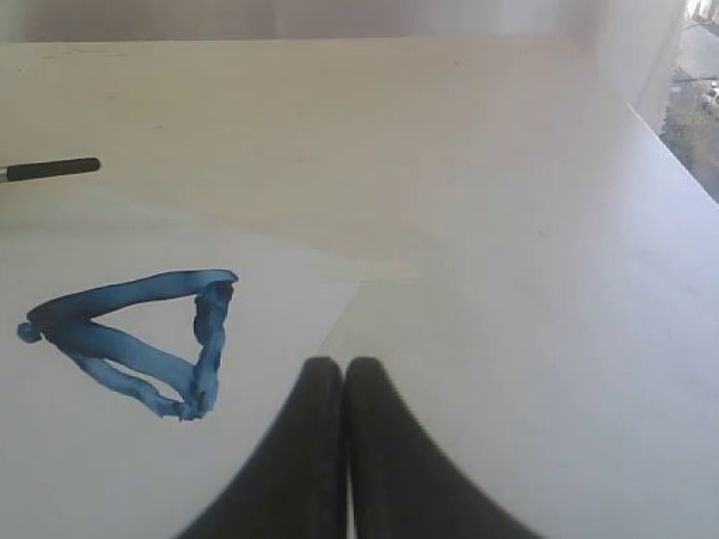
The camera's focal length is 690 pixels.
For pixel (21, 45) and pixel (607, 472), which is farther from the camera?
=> pixel (21, 45)
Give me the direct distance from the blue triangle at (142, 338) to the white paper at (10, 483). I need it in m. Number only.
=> 0.092
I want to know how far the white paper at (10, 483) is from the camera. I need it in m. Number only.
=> 0.291
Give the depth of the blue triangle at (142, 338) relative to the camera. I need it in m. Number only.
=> 0.359
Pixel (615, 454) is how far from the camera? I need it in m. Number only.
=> 0.312
